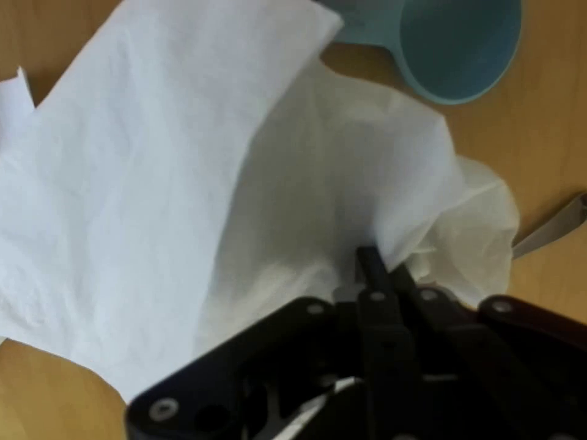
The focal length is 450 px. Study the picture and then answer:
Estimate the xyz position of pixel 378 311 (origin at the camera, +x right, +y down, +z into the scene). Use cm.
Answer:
(2.3, 2.4, 12.0)

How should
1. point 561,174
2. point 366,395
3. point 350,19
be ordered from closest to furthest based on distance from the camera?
point 366,395
point 350,19
point 561,174

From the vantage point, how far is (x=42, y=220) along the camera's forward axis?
209 mm

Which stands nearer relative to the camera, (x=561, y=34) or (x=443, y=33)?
(x=443, y=33)

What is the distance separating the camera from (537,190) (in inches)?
11.87

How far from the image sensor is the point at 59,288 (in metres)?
0.220

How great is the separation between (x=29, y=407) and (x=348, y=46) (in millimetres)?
274

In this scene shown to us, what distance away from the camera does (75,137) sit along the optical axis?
0.643ft

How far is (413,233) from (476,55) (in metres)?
0.136

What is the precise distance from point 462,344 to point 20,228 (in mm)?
199

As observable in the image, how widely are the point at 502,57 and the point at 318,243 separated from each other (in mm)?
149

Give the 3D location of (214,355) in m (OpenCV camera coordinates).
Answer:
(-0.018, 0.031, 0.101)

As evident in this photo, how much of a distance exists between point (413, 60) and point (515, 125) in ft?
0.328

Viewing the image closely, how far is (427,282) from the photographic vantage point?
16.3 centimetres

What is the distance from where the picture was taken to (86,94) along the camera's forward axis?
0.618 feet

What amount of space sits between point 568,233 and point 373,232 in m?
0.231

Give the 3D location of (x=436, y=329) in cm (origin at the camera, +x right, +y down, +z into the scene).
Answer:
(3.5, 2.7, 10.8)

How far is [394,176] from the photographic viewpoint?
0.157m

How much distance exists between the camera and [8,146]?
205mm

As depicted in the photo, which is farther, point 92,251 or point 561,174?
point 561,174

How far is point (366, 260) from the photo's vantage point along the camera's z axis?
0.155 m

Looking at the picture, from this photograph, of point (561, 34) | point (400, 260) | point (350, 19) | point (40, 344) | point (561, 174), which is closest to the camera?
point (400, 260)
